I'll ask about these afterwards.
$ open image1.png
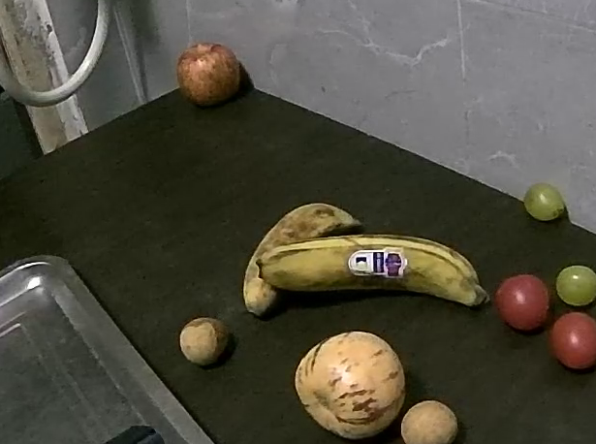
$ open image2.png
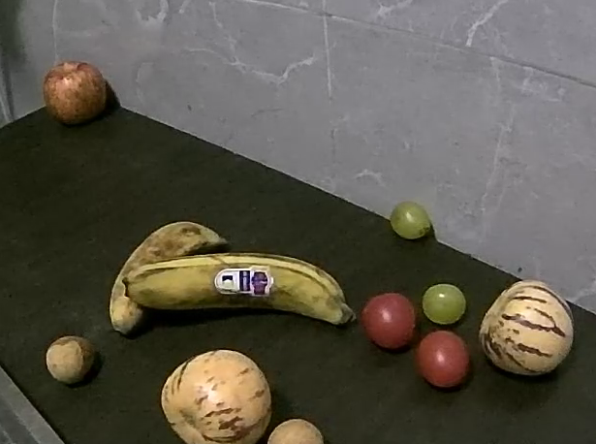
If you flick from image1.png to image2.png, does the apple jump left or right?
left
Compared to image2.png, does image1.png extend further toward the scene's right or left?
left
